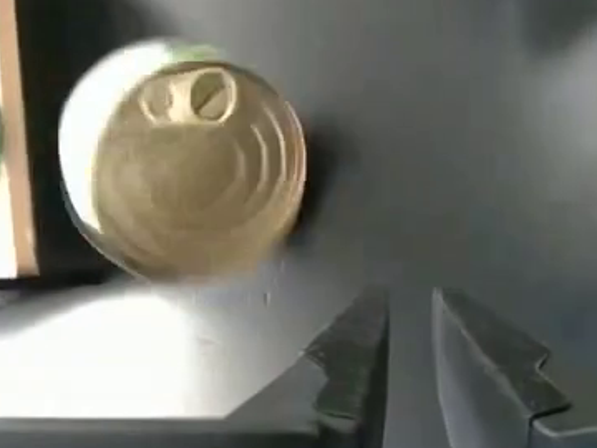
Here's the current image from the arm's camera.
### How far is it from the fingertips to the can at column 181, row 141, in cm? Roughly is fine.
11

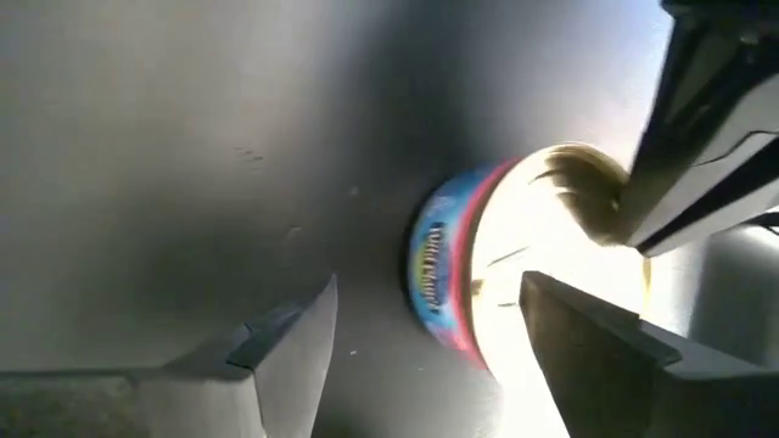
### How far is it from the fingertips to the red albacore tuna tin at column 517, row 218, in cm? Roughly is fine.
4

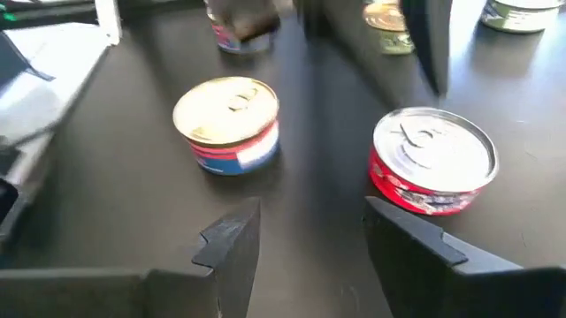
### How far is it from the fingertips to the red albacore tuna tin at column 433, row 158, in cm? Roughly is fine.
12

